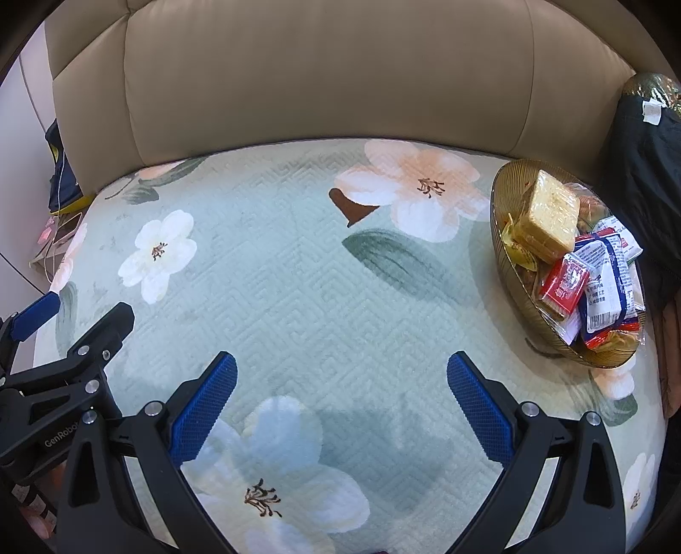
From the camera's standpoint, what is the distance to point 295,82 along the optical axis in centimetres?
27.6

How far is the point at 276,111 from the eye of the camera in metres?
0.313

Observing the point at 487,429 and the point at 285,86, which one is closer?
the point at 487,429

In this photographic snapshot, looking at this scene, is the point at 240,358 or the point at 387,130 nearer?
the point at 240,358

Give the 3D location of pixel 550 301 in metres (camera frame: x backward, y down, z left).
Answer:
(-0.168, 0.016, -0.176)

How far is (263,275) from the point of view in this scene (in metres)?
0.262

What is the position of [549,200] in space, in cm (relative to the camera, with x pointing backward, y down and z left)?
(-17.2, -7.2, -18.7)

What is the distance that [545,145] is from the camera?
0.312 metres

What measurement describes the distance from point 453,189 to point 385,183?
0.313ft

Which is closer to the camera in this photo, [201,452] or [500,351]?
[201,452]

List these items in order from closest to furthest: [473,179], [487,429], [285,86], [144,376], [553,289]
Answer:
[487,429] → [553,289] → [144,376] → [285,86] → [473,179]

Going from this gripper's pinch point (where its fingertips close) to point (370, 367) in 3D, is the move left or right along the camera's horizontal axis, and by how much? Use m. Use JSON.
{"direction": "right", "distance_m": 0.024}

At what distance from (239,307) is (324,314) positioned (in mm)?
85

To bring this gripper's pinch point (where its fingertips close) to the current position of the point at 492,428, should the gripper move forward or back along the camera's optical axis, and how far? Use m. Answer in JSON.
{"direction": "back", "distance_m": 0.062}

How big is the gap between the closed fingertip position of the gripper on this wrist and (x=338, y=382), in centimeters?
9.5

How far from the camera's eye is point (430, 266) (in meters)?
0.261

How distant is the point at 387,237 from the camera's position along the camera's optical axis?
0.280 m

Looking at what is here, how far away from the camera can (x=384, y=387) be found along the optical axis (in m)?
0.207

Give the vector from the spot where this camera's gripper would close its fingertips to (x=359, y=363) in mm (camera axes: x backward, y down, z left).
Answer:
(-89, 34, -15)

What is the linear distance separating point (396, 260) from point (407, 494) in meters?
0.223

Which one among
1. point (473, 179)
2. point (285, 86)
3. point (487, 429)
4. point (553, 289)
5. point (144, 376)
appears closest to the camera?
point (487, 429)

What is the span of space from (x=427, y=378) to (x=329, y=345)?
0.091 meters

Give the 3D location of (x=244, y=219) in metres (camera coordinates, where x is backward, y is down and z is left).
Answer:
(-0.301, -0.075, 0.117)

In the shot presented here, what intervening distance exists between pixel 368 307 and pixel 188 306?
18.7cm

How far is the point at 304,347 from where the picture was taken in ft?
0.741

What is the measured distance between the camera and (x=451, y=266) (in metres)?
0.260

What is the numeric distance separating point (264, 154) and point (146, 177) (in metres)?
0.249
